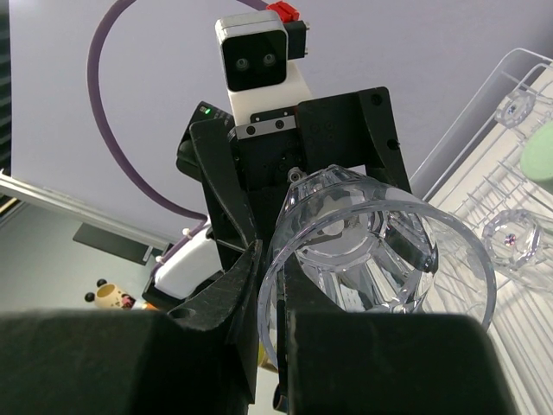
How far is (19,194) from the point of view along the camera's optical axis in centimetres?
81.0

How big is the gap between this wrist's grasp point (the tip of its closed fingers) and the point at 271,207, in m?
0.078

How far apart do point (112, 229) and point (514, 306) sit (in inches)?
33.03

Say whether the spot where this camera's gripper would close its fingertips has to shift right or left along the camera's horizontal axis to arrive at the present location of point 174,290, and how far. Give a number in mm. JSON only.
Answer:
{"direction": "left", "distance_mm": 152}

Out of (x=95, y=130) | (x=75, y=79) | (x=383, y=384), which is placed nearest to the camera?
(x=383, y=384)

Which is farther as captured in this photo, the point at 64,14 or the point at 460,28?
the point at 64,14

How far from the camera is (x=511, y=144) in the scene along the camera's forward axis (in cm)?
53.6

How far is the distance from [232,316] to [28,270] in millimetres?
3519

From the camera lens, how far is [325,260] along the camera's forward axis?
166 millimetres

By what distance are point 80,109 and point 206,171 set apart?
2.098 ft

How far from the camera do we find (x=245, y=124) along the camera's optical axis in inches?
8.99

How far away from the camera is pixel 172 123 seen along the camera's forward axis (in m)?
0.686

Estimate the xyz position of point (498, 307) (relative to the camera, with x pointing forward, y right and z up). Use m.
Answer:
(0.449, 0.289, -0.137)

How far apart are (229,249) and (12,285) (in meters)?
3.368

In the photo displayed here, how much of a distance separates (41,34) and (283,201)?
26.07 inches

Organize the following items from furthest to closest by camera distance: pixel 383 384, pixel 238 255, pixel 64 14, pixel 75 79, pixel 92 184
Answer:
pixel 92 184 > pixel 75 79 > pixel 64 14 > pixel 238 255 > pixel 383 384

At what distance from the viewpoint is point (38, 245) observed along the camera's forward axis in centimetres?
296.6

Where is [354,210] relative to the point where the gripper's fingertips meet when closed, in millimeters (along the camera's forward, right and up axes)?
(-31, 30, 17)

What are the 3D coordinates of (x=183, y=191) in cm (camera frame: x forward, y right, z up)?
(78.2, -23.0, 3.2)

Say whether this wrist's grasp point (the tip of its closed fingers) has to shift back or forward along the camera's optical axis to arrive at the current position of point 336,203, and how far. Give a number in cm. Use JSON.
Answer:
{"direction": "back", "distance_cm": 2.2}

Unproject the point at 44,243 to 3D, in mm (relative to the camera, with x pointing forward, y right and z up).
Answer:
(2996, -2135, -341)

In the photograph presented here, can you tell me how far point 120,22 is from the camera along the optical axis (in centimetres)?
58.5

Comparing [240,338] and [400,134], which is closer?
[240,338]

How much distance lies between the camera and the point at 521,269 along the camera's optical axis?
32.1 centimetres

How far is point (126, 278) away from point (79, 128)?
8.541ft

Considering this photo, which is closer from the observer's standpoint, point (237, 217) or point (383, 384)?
point (383, 384)

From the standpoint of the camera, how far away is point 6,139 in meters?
2.800
